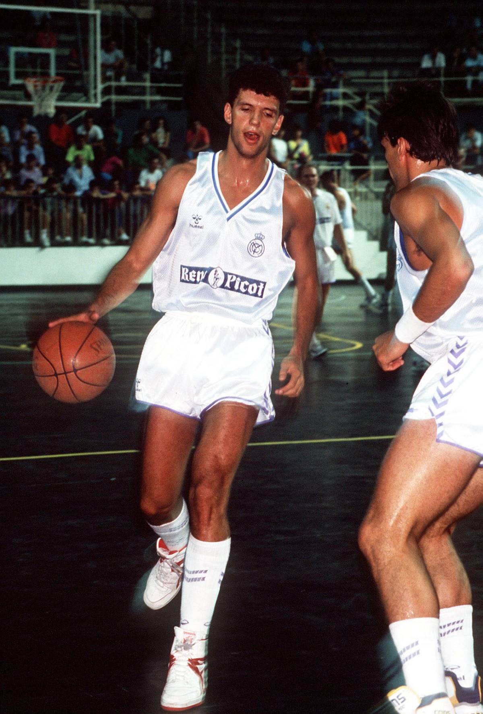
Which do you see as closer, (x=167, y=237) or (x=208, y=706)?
(x=208, y=706)

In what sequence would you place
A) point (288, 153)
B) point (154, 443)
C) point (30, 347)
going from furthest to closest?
point (288, 153), point (30, 347), point (154, 443)

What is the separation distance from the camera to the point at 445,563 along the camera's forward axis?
11.6ft

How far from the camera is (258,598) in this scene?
4531 mm

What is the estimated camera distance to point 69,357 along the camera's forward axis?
186 inches

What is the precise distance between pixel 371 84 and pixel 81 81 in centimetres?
878

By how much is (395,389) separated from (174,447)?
585cm

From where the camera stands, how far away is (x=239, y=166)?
4426 mm

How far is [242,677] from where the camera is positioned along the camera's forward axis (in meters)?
3.75

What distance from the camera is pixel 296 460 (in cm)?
701

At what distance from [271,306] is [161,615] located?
4.57 ft

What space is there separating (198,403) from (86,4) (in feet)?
74.0

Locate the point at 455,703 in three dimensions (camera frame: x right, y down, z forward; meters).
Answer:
(0.69, 1.11, 3.37)

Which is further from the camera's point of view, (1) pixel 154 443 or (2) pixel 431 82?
(1) pixel 154 443

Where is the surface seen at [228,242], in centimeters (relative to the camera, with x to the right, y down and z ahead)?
(-6, -47, 432)

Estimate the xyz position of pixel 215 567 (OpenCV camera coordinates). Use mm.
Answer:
(-97, 777, 3859)

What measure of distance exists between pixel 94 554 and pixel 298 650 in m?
1.44

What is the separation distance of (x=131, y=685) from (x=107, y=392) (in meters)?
6.10

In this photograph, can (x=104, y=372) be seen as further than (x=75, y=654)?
Yes

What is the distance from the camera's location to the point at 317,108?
78.8 feet

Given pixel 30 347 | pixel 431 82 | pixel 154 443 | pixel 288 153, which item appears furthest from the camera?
pixel 288 153

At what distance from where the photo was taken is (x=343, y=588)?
4656mm

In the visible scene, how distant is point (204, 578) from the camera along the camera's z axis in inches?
151
